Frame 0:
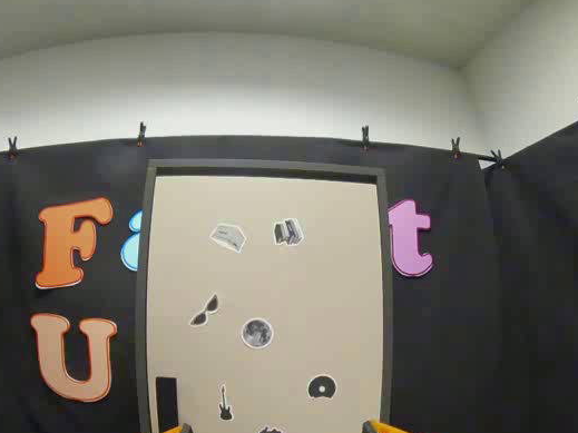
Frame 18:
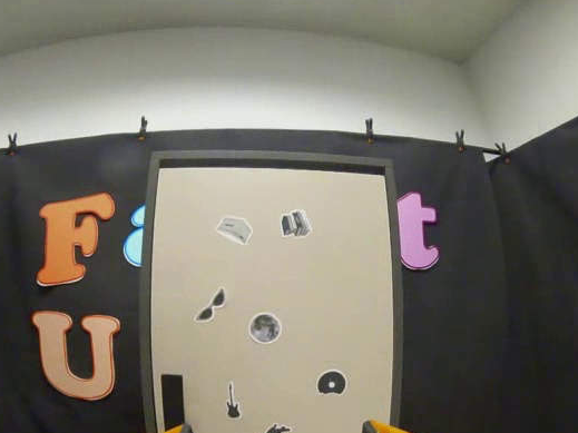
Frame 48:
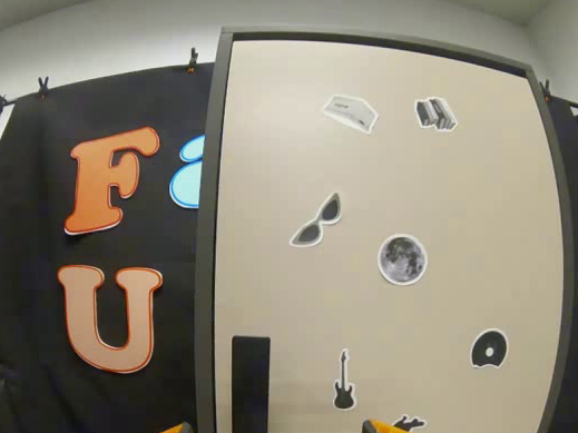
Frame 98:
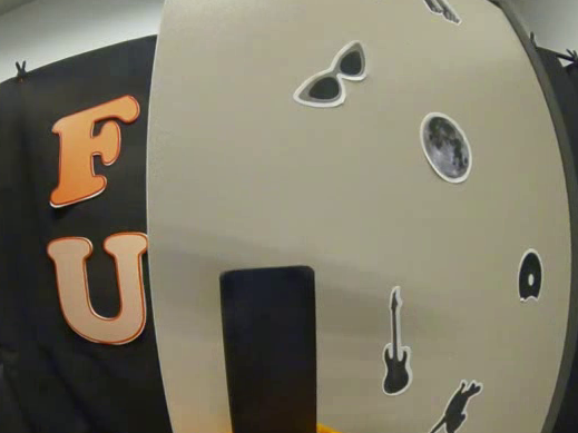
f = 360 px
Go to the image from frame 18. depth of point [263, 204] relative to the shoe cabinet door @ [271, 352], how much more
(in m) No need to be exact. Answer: 0.08m
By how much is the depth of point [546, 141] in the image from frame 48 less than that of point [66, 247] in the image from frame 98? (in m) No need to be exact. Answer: 0.40m
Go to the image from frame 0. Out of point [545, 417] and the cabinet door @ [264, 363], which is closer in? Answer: The cabinet door @ [264, 363]
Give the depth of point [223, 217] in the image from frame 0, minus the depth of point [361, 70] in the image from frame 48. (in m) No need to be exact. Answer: 0.19m
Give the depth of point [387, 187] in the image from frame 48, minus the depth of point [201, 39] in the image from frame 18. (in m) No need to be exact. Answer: -1.35m
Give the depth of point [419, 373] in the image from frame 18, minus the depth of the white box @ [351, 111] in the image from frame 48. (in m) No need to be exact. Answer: 0.61m
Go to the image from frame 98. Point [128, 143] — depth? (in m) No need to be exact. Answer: 0.80m
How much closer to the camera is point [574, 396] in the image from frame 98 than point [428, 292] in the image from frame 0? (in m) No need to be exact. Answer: 0.43m
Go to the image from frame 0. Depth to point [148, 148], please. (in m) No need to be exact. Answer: 1.17m
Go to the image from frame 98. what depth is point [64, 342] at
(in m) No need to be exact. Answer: 0.70m
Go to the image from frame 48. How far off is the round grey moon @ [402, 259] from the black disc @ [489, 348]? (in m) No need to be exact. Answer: 0.13m
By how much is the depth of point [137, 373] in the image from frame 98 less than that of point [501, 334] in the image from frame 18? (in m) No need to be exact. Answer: 0.36m
